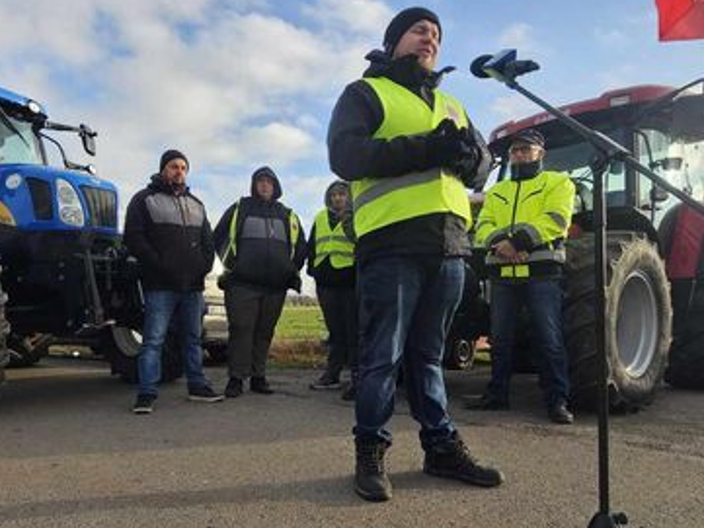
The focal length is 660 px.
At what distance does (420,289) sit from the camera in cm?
301

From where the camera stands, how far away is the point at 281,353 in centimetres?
989

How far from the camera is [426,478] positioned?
10.1ft

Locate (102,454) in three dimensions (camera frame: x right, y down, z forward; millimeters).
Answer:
(-1289, 989, 3238)

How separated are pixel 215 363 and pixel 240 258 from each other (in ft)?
7.58

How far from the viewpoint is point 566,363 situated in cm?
468

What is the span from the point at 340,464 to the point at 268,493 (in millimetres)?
598

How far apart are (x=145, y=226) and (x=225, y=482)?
2544mm

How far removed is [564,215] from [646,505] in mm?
2168

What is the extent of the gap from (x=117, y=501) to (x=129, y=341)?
11.1 ft

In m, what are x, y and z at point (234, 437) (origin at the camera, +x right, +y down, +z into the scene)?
(-0.68, 1.01, 3.75)

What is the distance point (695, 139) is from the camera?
21.0ft

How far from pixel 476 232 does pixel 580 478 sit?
2.25 metres

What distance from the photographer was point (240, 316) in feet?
18.2

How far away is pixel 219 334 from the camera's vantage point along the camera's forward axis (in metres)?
6.32

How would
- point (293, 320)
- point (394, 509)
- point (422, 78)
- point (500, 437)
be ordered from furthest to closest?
point (293, 320), point (500, 437), point (422, 78), point (394, 509)

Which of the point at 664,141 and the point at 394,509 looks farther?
the point at 664,141

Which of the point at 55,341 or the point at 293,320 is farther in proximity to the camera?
the point at 293,320

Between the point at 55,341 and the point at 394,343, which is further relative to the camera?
the point at 55,341

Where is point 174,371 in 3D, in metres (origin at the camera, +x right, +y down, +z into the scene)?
(-1.68, 1.02, 6.06)

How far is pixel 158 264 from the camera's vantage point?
4779 millimetres

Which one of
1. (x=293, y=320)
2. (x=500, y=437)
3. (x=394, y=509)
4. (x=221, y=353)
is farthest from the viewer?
(x=293, y=320)

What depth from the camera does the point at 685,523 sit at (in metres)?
2.56
